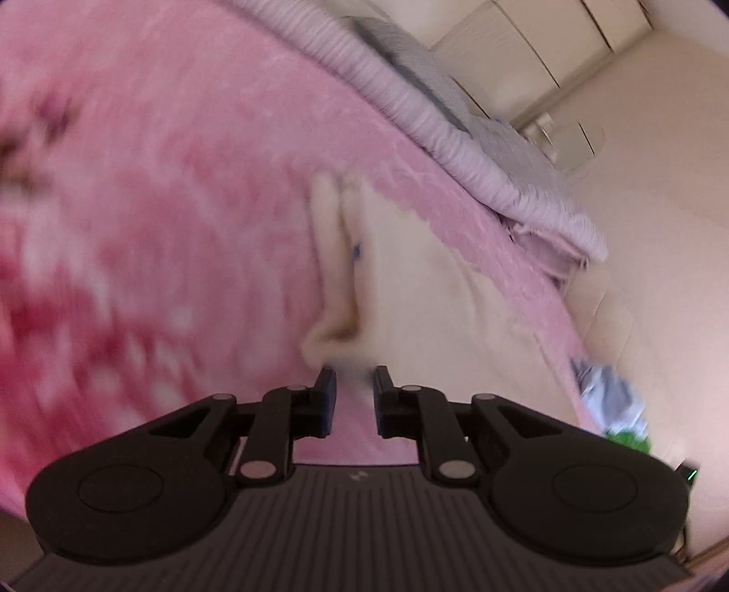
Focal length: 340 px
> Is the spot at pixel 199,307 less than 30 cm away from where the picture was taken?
yep
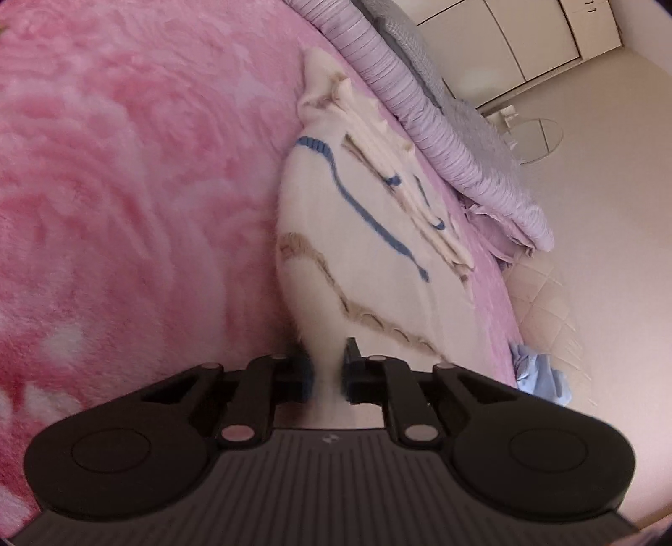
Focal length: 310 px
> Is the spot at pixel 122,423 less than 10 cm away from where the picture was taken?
yep
